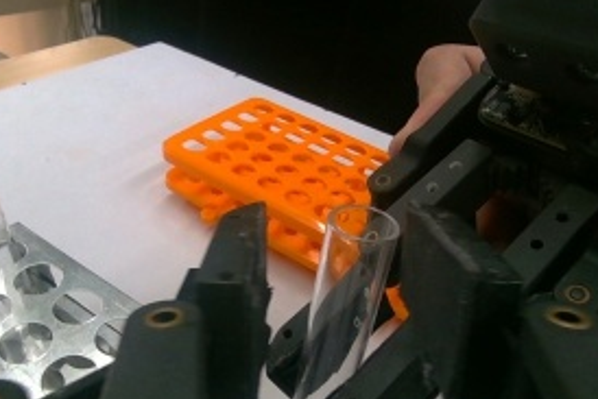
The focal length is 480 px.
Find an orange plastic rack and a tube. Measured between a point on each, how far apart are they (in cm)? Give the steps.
Orange plastic rack: at (258, 153), depth ~ 35.0 cm
Tube: at (361, 240), depth ~ 8.9 cm
Offset across the image ~ 7.1 cm
Depth offset = 35.0 - 8.9 = 26.1 cm
Distance = sqrt(offset across the image**2 + depth offset**2) = sqrt(7.1**2 + 26.1**2) = 27.0 cm
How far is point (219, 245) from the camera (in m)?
0.088
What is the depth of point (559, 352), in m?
0.062
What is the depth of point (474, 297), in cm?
7.2
